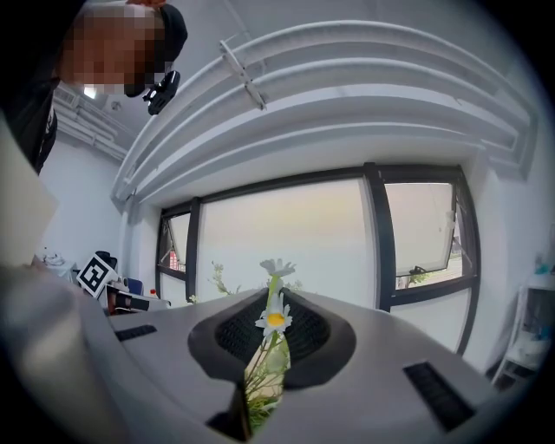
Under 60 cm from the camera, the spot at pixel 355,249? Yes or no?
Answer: no
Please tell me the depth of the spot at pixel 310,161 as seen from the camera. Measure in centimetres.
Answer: 79.4 cm
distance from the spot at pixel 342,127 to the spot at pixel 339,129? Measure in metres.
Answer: 0.020 m
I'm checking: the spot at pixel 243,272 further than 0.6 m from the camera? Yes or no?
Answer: yes
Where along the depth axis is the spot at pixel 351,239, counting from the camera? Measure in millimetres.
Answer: 788 mm
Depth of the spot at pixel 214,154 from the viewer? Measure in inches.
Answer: 37.1 in
